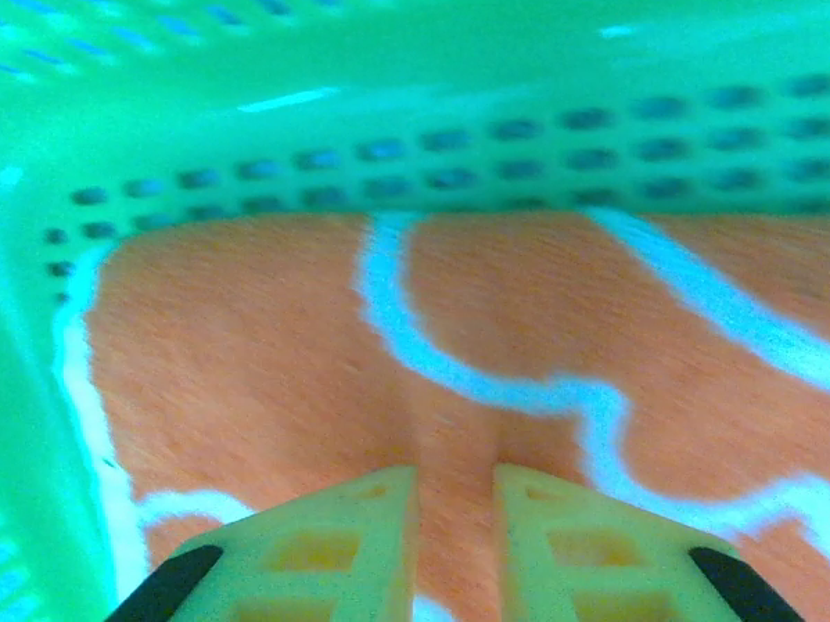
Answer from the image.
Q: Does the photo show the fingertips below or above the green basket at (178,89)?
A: In the photo, the fingertips are below the green basket at (178,89).
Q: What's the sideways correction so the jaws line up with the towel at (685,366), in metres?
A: About 0.036 metres right, I think.
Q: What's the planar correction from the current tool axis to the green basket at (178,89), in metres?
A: It's 0.049 metres left and 0.063 metres up.
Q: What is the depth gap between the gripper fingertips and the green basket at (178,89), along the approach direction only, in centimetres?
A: Around 3.1 centimetres forward.
